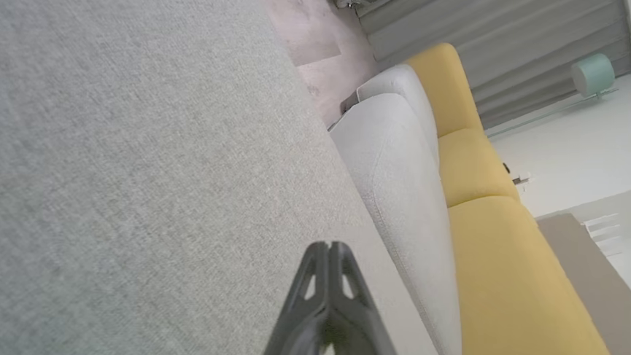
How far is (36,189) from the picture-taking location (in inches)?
4.79

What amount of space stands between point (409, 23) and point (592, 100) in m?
1.667

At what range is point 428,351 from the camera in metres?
0.455

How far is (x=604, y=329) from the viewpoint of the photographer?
41.89 inches

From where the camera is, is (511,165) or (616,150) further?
(511,165)

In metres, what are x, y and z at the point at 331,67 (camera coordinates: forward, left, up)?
(1.991, -0.088, 0.583)

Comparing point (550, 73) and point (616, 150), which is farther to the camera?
point (550, 73)

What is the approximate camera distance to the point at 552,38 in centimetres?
309.4

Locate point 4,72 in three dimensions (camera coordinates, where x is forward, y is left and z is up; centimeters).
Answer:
(12.9, 10.9, 3.7)

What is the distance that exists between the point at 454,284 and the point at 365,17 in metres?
2.993

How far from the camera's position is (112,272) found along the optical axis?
132 millimetres

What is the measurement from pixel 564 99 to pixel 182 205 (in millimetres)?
3896

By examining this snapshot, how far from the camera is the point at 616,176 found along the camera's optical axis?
5.842 ft

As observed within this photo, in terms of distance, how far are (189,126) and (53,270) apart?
0.103m

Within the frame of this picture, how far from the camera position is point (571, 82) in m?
3.161

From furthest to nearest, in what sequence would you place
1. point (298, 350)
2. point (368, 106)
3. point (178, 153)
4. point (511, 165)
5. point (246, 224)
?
point (511, 165) → point (368, 106) → point (246, 224) → point (178, 153) → point (298, 350)

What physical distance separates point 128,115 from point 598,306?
154.5cm

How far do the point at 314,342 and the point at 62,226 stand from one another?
0.106m

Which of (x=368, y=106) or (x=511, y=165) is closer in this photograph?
(x=368, y=106)

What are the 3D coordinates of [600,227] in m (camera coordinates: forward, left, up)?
(1.636, -1.384, -0.234)

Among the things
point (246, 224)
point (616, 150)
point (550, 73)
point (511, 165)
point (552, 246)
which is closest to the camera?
point (246, 224)

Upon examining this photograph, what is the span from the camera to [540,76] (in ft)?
10.534

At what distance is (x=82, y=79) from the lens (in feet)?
0.507
